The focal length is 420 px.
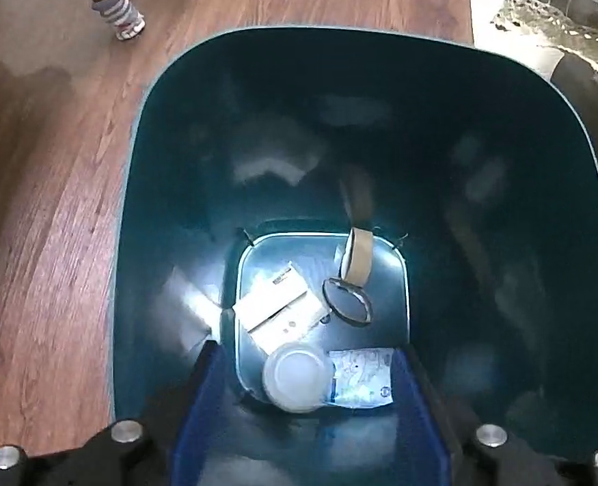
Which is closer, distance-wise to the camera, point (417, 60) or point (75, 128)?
point (417, 60)

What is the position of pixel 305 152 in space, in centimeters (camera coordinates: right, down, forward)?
(0.5, -6.3, 29.0)

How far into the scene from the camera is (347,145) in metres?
0.281

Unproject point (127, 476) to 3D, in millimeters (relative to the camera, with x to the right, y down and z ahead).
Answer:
(-32, 43, 65)

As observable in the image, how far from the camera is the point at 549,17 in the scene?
259mm

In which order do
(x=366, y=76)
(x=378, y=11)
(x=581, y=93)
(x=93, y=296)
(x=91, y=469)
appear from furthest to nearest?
(x=378, y=11), (x=93, y=296), (x=581, y=93), (x=366, y=76), (x=91, y=469)

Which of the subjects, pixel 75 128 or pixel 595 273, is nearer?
pixel 595 273

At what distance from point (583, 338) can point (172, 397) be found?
196 millimetres

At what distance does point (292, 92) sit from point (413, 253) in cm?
25.6

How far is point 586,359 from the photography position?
0.171 metres

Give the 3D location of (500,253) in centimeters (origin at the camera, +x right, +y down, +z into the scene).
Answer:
(13.9, 0.7, 26.6)

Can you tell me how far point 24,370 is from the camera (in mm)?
397

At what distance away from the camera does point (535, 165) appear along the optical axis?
218 millimetres

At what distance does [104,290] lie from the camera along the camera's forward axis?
1.405 ft

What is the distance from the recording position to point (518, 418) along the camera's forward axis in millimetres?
211

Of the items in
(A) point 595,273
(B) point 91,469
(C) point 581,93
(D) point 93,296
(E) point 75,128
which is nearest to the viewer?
(B) point 91,469

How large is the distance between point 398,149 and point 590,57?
0.178 m

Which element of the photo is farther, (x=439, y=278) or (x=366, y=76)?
(x=439, y=278)

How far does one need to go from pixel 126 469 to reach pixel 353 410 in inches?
14.02

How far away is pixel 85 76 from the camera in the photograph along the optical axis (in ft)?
1.631

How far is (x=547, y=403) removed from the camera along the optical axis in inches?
7.57

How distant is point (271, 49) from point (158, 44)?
41.2 cm
